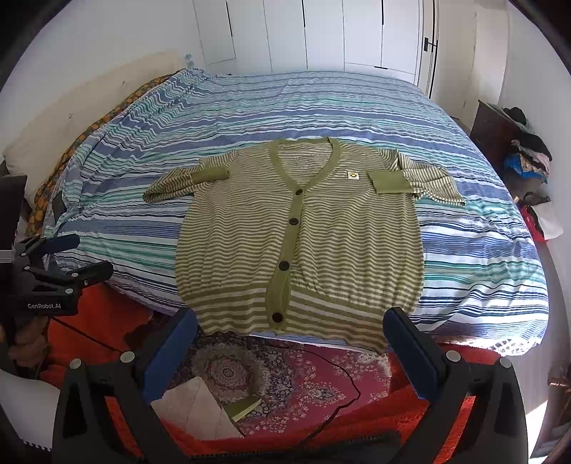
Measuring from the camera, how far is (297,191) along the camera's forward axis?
43.7 cm

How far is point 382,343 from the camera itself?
294 mm

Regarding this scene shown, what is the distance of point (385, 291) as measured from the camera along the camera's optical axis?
0.283 meters

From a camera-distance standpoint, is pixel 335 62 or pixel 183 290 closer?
pixel 183 290

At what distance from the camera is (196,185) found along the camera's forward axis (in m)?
0.479

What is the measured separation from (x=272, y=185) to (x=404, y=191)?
0.287m

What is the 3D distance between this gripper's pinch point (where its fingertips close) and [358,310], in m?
0.191

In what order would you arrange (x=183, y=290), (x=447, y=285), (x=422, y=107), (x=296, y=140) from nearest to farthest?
(x=447, y=285)
(x=183, y=290)
(x=296, y=140)
(x=422, y=107)

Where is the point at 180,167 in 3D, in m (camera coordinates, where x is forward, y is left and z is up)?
(0.589, 0.334, 0.241)

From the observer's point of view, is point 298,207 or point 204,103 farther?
point 204,103

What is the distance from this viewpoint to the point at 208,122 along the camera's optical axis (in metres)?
0.781

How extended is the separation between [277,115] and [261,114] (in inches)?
2.89

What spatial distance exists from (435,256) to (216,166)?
52.6 cm

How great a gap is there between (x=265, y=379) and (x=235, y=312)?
0.478 metres

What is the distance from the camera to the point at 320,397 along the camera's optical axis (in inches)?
23.07

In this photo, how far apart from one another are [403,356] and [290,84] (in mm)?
1407

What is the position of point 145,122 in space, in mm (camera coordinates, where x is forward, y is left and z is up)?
(788, 707, 608)

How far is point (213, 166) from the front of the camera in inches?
21.95

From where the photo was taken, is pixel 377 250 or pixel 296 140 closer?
pixel 377 250

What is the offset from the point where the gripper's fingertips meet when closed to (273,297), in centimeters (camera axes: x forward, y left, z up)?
(17.9, 2.3, -3.8)

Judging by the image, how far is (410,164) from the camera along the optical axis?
0.469 m

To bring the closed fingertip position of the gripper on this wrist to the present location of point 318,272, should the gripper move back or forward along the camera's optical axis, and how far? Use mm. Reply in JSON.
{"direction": "forward", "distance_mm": 183}

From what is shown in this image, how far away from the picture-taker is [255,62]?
1773 millimetres

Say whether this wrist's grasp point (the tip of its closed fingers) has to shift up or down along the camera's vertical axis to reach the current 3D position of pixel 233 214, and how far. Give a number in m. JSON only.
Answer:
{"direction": "up", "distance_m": 0.095}

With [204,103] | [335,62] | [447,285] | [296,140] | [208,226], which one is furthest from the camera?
[335,62]

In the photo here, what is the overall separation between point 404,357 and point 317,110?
0.858m

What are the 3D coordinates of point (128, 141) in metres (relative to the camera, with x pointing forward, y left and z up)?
(0.715, 0.722, 0.471)
